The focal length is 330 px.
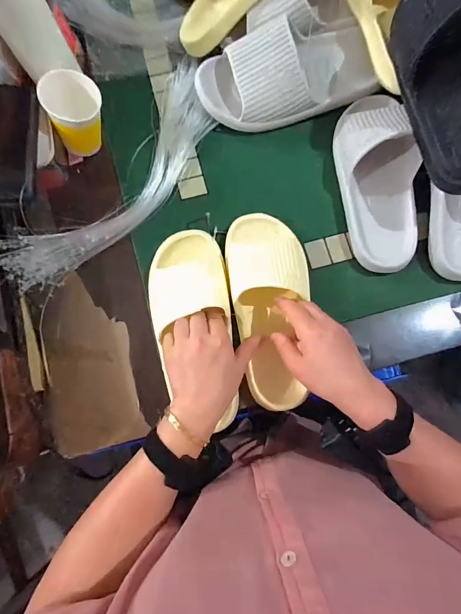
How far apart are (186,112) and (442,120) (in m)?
0.337

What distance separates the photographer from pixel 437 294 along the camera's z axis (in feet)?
1.440

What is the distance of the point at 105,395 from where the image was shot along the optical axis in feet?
1.399

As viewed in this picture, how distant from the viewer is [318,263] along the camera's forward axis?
46.0 cm

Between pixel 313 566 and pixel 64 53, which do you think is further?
pixel 64 53

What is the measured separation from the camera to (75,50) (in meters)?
0.529

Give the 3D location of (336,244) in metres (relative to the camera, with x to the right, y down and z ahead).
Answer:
(0.151, -0.085, 0.460)

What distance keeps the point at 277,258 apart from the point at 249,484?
278 millimetres

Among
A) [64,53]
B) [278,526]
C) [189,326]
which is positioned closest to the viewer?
[278,526]

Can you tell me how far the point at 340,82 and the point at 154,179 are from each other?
1.012 ft

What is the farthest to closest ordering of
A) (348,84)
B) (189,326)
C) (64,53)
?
(348,84)
(64,53)
(189,326)

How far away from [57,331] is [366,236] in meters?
0.439

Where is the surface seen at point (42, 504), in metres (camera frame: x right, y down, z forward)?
(-0.514, 0.548, 0.891)

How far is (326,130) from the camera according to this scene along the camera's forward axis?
0.501m

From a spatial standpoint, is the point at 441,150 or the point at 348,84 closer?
the point at 441,150

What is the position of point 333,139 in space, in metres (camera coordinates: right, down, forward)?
(0.153, -0.244, 0.489)

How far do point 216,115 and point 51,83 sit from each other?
21.0 cm

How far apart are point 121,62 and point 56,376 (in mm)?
479

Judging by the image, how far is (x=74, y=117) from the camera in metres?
0.449

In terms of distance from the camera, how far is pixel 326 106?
1.607 feet

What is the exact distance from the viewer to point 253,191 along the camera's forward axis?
486 millimetres

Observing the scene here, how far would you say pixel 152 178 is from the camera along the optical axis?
48.0 centimetres

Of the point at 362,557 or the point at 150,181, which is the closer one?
the point at 362,557
